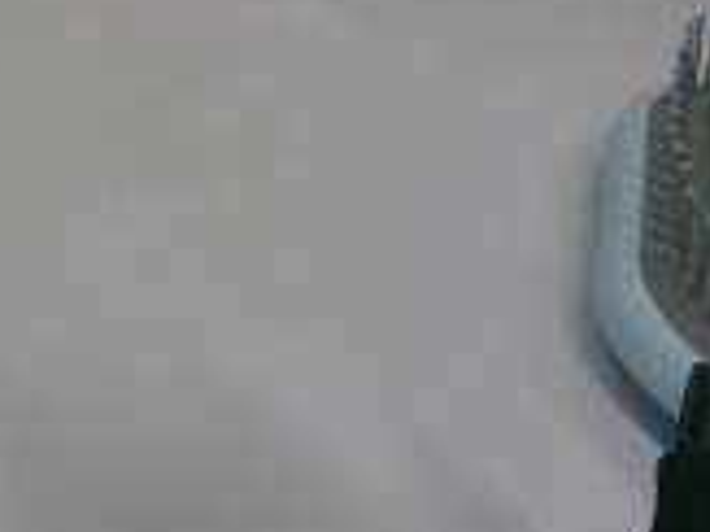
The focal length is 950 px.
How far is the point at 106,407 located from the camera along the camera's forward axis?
0.528ft

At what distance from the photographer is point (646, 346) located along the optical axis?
181 mm

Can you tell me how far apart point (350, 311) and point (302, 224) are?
0.027 metres

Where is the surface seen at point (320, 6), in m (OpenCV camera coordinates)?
(-0.011, -0.074, 0.282)

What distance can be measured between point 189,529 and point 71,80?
0.426 feet

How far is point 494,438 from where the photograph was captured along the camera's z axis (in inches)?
6.92

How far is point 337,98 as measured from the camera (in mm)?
248

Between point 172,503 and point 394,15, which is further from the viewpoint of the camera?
point 394,15

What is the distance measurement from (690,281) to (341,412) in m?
0.067

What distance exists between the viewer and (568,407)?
186 mm

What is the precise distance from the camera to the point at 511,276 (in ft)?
0.689

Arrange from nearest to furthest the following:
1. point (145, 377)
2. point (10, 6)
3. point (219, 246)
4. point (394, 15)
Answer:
point (145, 377) → point (219, 246) → point (10, 6) → point (394, 15)

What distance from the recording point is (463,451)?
17.2 cm

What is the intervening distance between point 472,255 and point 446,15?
0.104 m

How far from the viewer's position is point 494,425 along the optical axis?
0.584 feet

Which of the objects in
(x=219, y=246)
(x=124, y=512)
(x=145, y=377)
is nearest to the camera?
(x=124, y=512)

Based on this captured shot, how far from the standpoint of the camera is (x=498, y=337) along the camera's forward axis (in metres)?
0.196

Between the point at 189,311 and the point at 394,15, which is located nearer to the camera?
the point at 189,311

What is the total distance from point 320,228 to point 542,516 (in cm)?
7.7

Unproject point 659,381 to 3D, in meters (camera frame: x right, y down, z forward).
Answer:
(0.052, 0.021, 0.178)

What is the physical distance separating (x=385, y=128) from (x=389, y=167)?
0.052 feet

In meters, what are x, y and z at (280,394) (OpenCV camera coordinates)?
(-0.014, 0.023, 0.172)

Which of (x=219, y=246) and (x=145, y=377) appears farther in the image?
(x=219, y=246)
